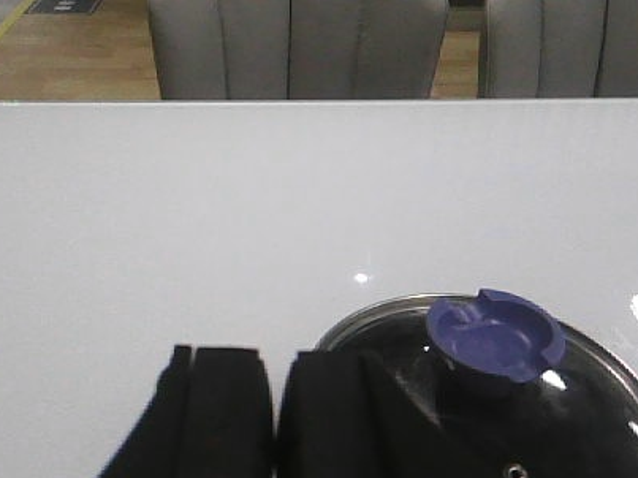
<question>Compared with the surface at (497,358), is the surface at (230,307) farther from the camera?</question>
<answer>yes</answer>
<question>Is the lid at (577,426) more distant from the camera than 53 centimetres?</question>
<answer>no</answer>
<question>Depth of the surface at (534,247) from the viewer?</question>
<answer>65.7 centimetres from the camera.</answer>
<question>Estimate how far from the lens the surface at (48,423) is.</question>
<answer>Somewhere near 47.9 centimetres.</answer>
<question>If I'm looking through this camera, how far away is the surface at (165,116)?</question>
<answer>Roughly 84.9 centimetres.</answer>
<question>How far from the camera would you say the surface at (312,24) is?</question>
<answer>Depth: 130.4 centimetres.</answer>
